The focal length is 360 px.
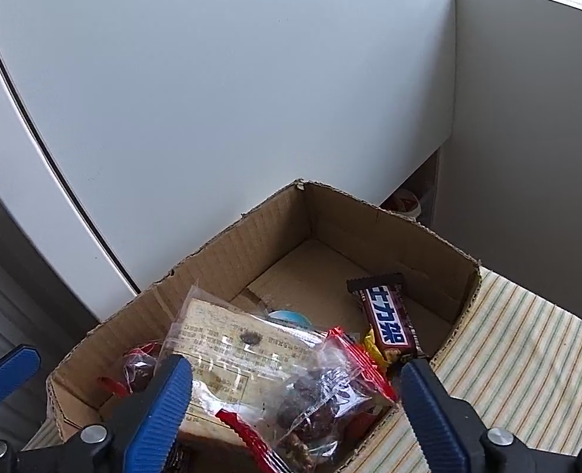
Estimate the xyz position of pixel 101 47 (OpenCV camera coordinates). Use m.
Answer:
(-0.119, -0.123, 0.187)

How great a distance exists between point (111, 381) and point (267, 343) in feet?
0.36

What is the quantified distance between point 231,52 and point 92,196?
152 millimetres

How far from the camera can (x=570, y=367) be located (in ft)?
0.64

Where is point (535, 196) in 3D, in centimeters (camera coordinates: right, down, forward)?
(46.3, -8.5, 58.1)

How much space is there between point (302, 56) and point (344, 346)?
0.870ft

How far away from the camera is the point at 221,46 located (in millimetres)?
253

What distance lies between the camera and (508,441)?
62 mm

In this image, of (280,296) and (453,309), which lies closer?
(453,309)

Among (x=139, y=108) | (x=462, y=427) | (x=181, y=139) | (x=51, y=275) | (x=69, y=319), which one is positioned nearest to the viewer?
(x=462, y=427)

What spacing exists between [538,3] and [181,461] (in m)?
0.70

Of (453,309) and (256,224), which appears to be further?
(256,224)

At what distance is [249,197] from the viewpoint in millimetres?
343

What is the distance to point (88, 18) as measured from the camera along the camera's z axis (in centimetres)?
17.1

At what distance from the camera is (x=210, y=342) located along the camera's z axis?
0.615 ft

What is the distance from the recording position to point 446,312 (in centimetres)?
24.3

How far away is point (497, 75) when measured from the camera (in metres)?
0.51

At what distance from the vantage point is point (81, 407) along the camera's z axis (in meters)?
0.21

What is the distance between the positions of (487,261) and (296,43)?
2.240 ft

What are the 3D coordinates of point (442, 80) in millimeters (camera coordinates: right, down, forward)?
(255, -270, 543)

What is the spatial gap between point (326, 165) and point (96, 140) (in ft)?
0.86

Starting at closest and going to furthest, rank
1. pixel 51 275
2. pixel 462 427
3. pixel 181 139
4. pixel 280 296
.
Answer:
pixel 462 427 < pixel 181 139 < pixel 280 296 < pixel 51 275

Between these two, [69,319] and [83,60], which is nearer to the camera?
[83,60]
